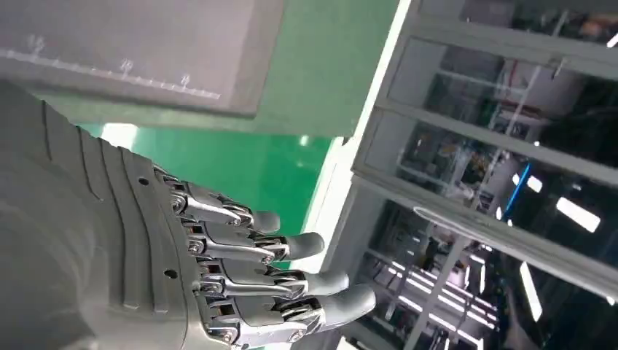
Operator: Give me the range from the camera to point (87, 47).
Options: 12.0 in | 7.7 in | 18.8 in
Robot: 7.7 in
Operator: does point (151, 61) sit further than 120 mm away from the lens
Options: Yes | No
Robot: Yes
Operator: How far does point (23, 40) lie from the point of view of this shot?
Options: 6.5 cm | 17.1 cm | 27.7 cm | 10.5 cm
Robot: 17.1 cm
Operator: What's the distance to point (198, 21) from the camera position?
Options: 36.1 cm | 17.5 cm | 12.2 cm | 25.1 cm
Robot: 25.1 cm
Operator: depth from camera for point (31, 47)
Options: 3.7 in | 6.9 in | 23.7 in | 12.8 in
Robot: 6.9 in
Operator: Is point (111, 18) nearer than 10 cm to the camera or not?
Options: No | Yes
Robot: No
